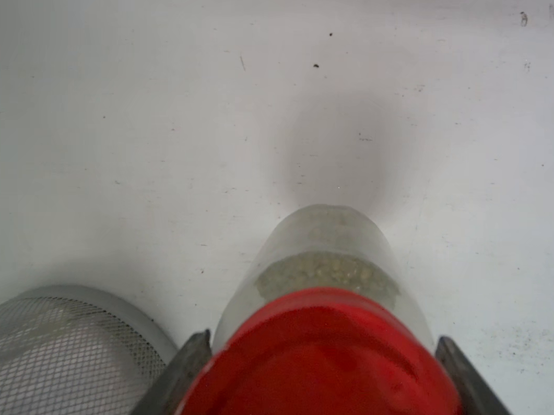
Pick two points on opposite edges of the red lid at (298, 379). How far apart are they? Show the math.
Physical span ≈ 5.0 cm
Opposite edges: (196, 379), (449, 379)
Span in pixels = 449 - 196 = 253 px
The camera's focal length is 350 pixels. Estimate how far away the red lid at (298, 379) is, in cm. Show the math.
Depth = focal length · physical span / span in pixels = 350 · 5.0 / 253 = 6.9 cm
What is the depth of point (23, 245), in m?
0.258
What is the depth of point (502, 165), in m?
0.239
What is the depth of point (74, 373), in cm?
18.9
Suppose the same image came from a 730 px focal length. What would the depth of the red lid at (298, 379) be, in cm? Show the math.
Depth = focal length · physical span / span in pixels = 730 · 5.0 / 253 = 14.4 cm
